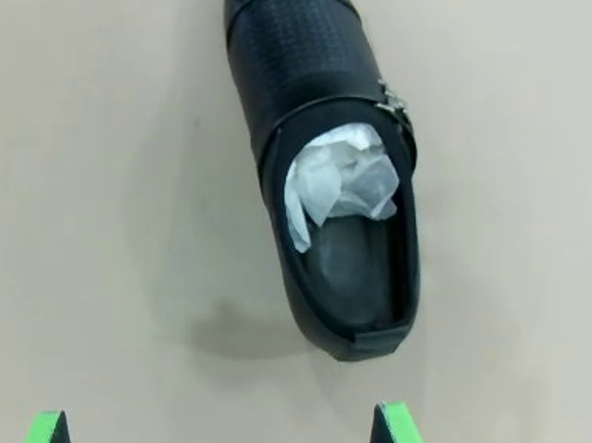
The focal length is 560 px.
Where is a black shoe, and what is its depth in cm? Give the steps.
Position in the image: (303, 70)
Edge pixels: (254, 154), (405, 116)
Apparent size = √((405 - 254)² + (154 - 116)²) = 156 px
True size ≈ 7.8 cm
Distance = focal length × true size / apparent size = 560 × 7.8 / 156 = 28.0 cm
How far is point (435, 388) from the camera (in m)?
0.34
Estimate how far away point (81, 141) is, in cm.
35.3
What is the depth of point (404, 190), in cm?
26.6
